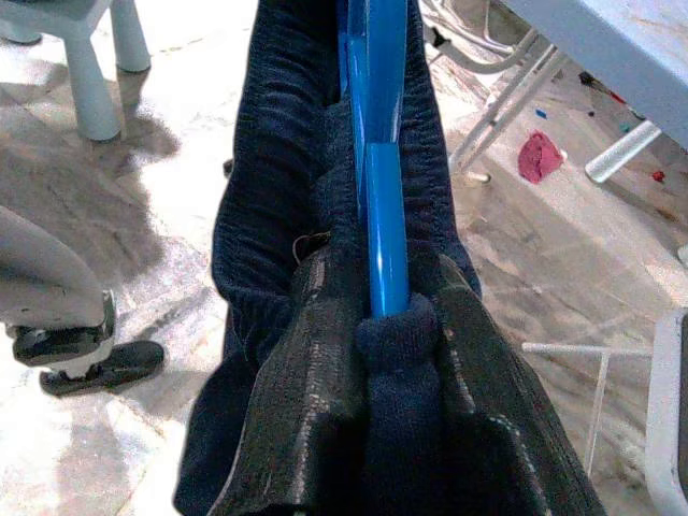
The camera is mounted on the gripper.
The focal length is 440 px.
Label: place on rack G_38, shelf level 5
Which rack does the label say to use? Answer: Rack G_38
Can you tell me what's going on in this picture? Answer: Dark gripper fingers are by a navy cloth item and a shiny blue piece, above a pale floor with white furniture legs and a few small scraps around.
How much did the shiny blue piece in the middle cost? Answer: I can't tell its price from the photo.
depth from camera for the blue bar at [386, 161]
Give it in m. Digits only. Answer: 0.081
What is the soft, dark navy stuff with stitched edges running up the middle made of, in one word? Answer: Fabric
